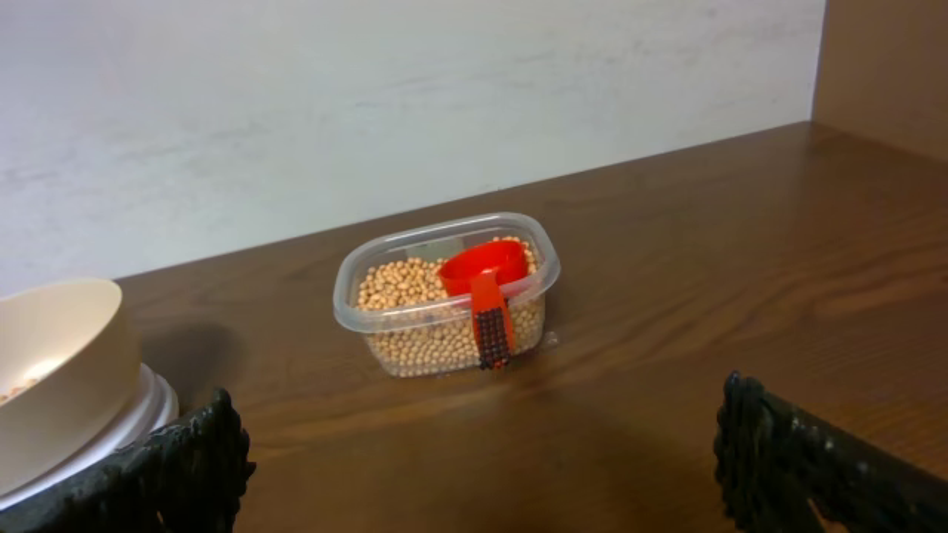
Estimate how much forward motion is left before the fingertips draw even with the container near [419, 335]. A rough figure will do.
20 centimeters
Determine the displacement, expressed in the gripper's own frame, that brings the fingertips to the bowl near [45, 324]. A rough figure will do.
left: 32 centimeters, down: 12 centimeters, forward: 23 centimeters
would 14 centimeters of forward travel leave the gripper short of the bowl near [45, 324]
yes
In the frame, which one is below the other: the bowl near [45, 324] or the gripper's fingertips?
the gripper's fingertips
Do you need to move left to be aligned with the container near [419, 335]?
yes
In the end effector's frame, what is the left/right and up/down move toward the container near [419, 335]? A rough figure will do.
left: 3 centimeters, down: 11 centimeters
